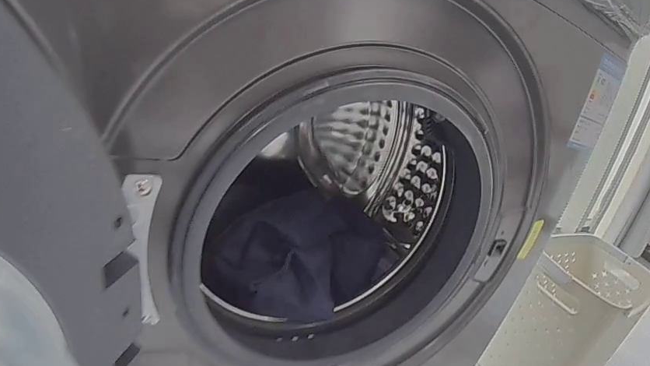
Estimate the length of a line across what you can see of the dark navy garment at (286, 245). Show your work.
Real span ≈ 16.0 cm
Endpoints: (256, 207), (334, 308)
Span in the image = sqrt((334 - 256)^2 + (308 - 207)^2) = 128 px
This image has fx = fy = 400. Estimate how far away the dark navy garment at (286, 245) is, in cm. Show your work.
Depth = focal length * real span / span in the image = 400 * 16.0 / 128 = 50.0 cm
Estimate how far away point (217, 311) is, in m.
0.40
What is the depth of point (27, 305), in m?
0.14
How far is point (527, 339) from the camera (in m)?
0.81
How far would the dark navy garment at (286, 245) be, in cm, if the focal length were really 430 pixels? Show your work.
Depth = focal length * real span / span in the image = 430 * 16.0 / 128 = 53.8 cm
